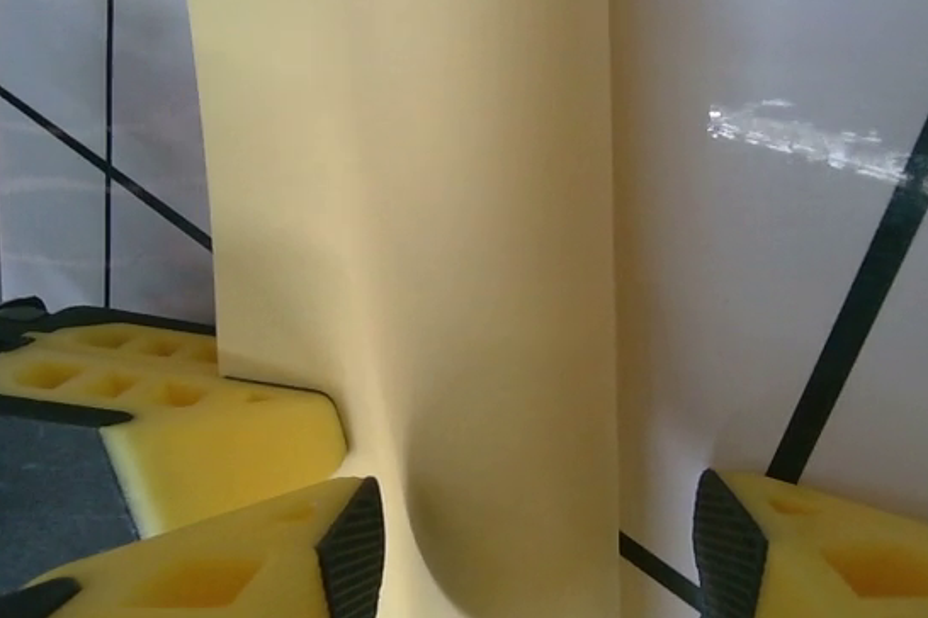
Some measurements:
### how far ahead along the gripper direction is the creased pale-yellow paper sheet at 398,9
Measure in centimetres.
~3.0 centimetres

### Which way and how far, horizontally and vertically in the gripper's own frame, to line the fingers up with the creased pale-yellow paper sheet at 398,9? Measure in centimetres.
Left: 2.0 centimetres, up: 6.2 centimetres

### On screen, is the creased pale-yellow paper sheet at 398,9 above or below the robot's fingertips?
Above

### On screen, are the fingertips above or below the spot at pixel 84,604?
Above

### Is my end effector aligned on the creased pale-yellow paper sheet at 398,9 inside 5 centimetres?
No

